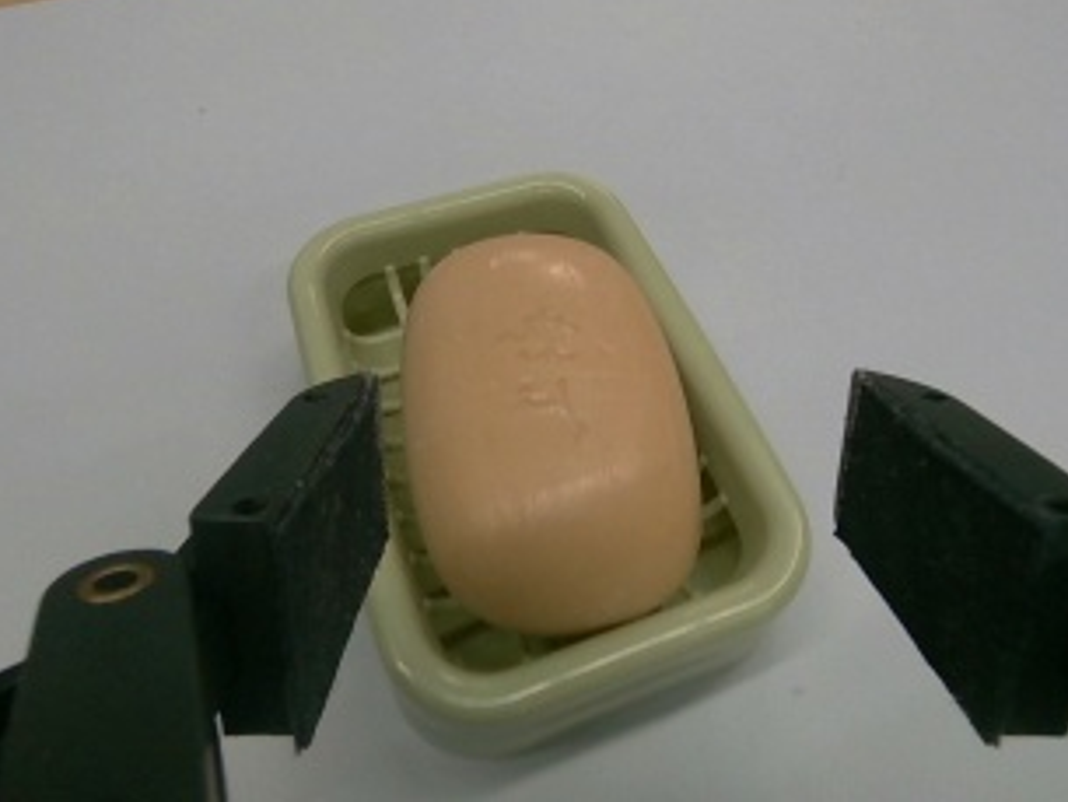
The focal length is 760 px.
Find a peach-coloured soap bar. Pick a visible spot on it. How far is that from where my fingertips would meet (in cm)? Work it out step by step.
Where the fingertips would meet: at (597, 432), depth ≈ 11.4 cm
Peach-coloured soap bar: at (551, 450), depth ≈ 13.8 cm
Forward = object depth - fingertip depth = 13.8 - 11.4 = 2.4 cm
Right of the fingertips ≈ -0.6 cm
Down from the fingertips ≈ 0.5 cm
Total distance = √(forward² + right² + down²) = √(2.4² + (-0.6)² + 0.5²) = 2.5 cm
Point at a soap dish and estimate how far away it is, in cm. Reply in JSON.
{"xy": [498, 688], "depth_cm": 12.9}
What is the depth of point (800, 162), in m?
0.247
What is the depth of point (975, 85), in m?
0.272
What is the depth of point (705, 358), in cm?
16.6
